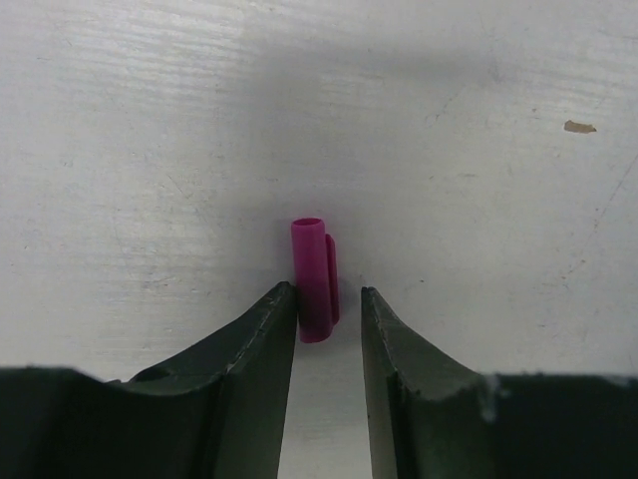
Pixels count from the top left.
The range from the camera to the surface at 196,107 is 13 cm.
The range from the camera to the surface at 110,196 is 14 cm.
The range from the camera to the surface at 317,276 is 14 cm.
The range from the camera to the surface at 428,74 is 13 cm.
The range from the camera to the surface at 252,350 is 9 cm.
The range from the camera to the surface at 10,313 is 14 cm.
